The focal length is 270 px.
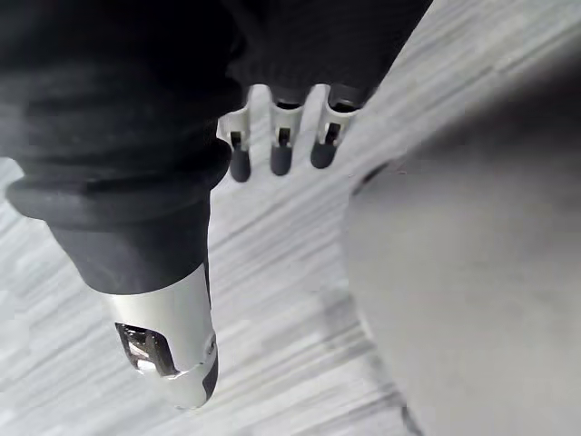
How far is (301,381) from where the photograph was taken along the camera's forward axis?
0.579 metres

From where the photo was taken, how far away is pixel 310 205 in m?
0.636

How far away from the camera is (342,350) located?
567mm

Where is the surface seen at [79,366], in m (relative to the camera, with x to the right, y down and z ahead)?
(-0.562, 0.387, 0.748)

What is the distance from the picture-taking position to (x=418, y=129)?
59.9 centimetres

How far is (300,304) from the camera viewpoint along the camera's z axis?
607mm

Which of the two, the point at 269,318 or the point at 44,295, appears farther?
the point at 44,295

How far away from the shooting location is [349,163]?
2.058 ft

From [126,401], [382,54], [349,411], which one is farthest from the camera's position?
[126,401]

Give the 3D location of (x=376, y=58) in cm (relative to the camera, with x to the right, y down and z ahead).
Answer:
(3.2, -5.7, 9.2)

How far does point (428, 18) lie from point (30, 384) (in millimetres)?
1457

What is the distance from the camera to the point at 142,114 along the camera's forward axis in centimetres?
4.8

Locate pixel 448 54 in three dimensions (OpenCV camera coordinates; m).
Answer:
(0.375, -0.389, 0.609)

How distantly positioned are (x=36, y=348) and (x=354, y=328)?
927 millimetres

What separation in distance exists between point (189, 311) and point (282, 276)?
1.832 ft

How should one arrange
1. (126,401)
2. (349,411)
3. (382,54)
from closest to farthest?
(382,54)
(349,411)
(126,401)

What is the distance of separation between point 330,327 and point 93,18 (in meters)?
0.609

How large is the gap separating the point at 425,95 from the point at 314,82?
63.7 centimetres

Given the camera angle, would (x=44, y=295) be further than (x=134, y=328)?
Yes

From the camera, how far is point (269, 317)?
2.038ft

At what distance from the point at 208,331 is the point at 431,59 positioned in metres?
0.764

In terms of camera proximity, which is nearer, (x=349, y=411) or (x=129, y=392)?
(x=349, y=411)

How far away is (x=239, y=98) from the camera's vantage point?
72 millimetres
